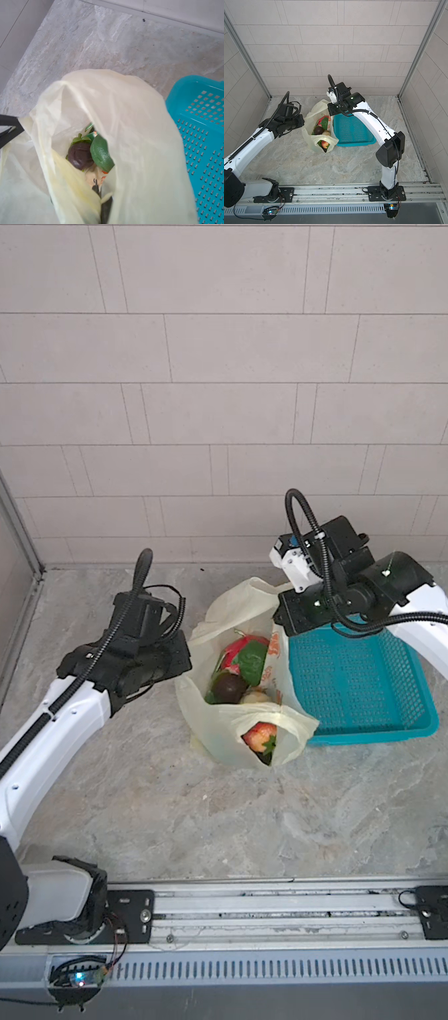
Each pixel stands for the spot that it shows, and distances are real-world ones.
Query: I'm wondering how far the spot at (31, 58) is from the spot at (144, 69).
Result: around 44.2 centimetres
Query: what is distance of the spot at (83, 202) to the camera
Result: around 10.2 centimetres
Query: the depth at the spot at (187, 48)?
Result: around 37.1 centimetres
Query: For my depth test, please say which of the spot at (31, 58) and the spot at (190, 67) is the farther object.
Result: the spot at (31, 58)
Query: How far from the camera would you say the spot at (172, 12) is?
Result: around 36.0 centimetres
